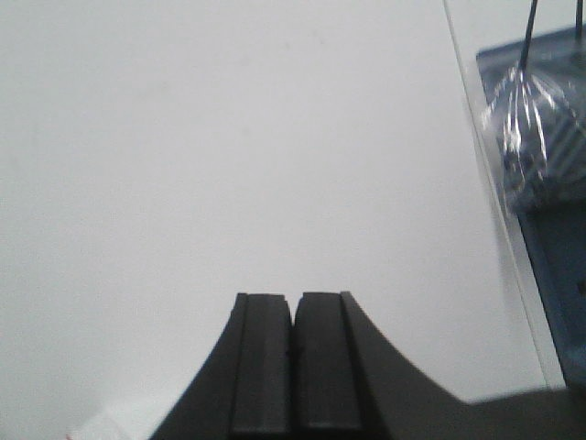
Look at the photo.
true distance the point at (x=252, y=222) to the point at (x=14, y=135): 20.1 in.
the point at (x=101, y=226) depth value: 34.4 in.
the point at (x=507, y=409) depth from viewpoint: 27.1 in.
